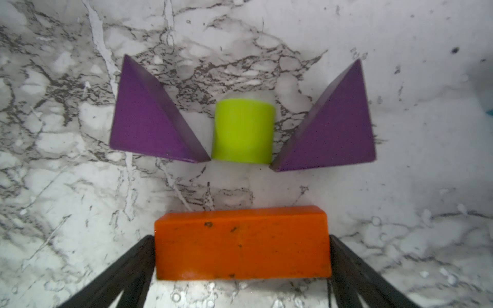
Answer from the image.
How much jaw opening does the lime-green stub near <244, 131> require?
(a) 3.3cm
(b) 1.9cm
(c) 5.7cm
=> (a) 3.3cm
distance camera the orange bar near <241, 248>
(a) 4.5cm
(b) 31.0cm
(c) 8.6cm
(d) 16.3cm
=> (c) 8.6cm
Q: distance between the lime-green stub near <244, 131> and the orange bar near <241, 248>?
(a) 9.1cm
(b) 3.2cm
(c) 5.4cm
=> (c) 5.4cm
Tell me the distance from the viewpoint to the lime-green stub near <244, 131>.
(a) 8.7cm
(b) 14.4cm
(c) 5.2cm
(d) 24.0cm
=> (a) 8.7cm
